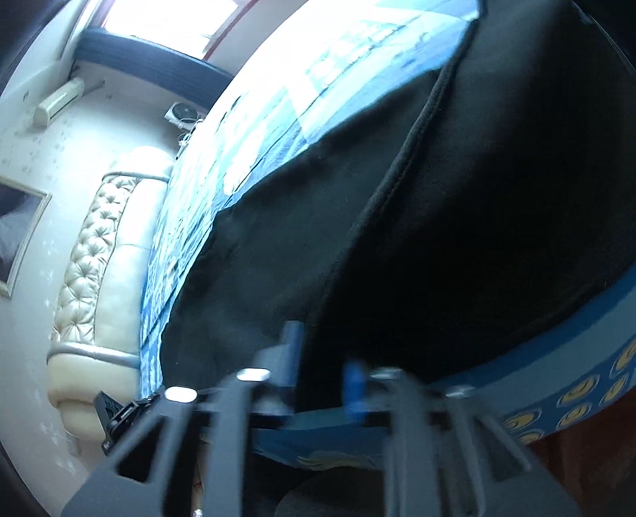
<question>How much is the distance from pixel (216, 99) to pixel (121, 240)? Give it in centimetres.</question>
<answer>Around 223.4 centimetres.</answer>
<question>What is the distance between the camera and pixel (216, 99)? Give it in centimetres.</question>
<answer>Looks like 223.9 centimetres.</answer>
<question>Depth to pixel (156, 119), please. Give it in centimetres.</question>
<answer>About 192.9 centimetres from the camera.</answer>
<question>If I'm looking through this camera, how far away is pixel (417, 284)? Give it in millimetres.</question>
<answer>About 103 millimetres from the camera.</answer>
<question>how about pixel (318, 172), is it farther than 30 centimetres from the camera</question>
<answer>No.</answer>
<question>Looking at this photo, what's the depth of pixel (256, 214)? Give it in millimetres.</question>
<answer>Maybe 234 millimetres.</answer>
